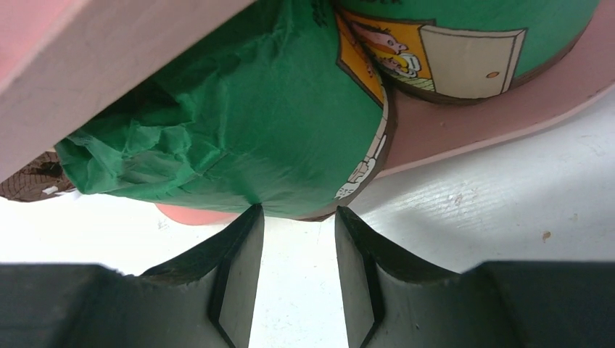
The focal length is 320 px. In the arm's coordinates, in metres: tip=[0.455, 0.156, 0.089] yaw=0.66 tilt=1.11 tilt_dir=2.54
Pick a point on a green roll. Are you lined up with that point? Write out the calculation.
Green roll: at (257, 123)
Where the gripper would land if lowered straight down: (305, 212)
Error right in the image ~ 0.021 m (measured parallel to the ground, though from here the point appears left of the landing spot)
Error up in the image ~ 0.024 m
Image right, in the arm's axes = (cos(yaw), sin(yaw)) = (cos(0.66), sin(0.66)) = (0.790, 0.613)
Image up, in the arm's axes = (-sin(yaw), cos(yaw)) = (-0.613, 0.790)
Move = error right * image right + error up * image up = 0.021 * (0.790, 0.613) + 0.024 * (-0.613, 0.790) = (0.002, 0.032) m
New position = tip + move = (0.455, 0.156) + (0.002, 0.032) = (0.457, 0.188) m
Length of the move = sqrt(0.002**2 + 0.032**2) = 0.032 m
Lined up (within 0.02 m)? 0.032 >= 0.02, so no
